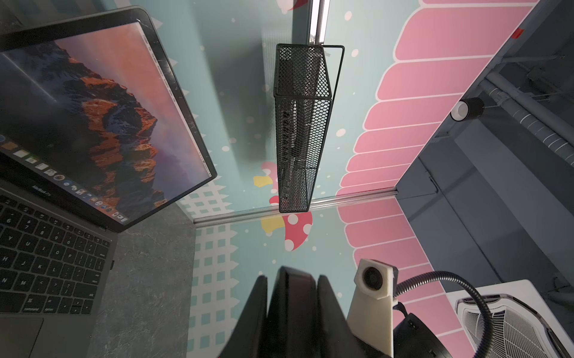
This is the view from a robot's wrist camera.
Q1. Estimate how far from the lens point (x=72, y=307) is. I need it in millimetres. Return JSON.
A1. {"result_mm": 274}

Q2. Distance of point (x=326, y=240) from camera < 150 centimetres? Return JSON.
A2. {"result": true}

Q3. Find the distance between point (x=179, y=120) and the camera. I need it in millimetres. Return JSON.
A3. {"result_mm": 307}

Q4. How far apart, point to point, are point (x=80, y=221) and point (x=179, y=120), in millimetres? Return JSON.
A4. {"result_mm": 204}

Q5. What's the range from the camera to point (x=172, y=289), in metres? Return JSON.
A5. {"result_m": 0.570}

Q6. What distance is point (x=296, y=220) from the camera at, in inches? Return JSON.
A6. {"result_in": 35.8}

